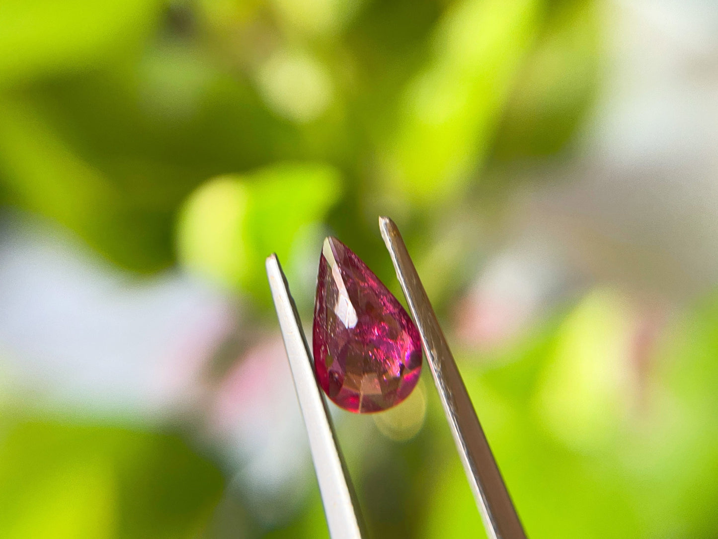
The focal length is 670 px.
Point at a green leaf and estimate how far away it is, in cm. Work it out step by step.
Pixel: (256, 224)
Edge pixels: (180, 258), (340, 185)
Apparent size = √((340 - 180)² + (258 - 185)²) = 176 px
Actual size ≈ 3.0 cm
Distance = focal length × actual size / apparent size = 670 × 3.0 / 176 = 11.4 cm
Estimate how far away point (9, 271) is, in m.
0.15
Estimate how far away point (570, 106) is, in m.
0.15
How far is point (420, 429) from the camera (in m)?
0.11
